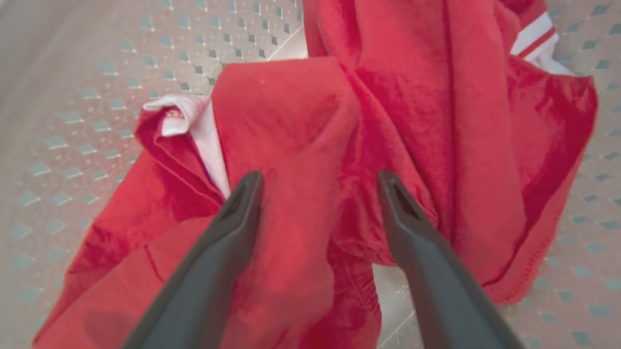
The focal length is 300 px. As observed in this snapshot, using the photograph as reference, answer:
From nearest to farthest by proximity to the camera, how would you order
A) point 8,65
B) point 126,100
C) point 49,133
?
1. point 8,65
2. point 49,133
3. point 126,100

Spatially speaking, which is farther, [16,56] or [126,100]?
[126,100]

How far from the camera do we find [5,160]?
0.113m

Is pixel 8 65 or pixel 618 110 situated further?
pixel 618 110

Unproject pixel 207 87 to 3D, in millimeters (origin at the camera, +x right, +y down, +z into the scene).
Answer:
(-64, -55, 187)

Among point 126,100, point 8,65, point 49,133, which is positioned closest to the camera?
point 8,65

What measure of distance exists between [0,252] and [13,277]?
0.034 ft

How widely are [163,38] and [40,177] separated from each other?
8.0 cm

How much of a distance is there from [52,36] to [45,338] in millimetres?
109

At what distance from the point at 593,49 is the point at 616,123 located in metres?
0.042

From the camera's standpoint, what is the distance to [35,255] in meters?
0.124

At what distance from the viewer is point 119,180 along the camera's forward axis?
16.3 cm

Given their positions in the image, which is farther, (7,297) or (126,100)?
(126,100)

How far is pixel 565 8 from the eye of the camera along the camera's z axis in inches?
5.44

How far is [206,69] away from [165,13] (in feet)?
0.148

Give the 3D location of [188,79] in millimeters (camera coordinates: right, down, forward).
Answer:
(-69, -54, 170)

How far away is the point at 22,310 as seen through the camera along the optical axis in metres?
0.113

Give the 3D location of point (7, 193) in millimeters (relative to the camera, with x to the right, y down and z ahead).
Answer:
(-117, 7, 116)

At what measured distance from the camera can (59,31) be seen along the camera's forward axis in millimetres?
104

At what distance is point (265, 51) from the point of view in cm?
20.5

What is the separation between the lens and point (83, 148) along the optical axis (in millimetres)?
140

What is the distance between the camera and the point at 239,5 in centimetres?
16.2

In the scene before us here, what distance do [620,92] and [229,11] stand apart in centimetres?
20.7
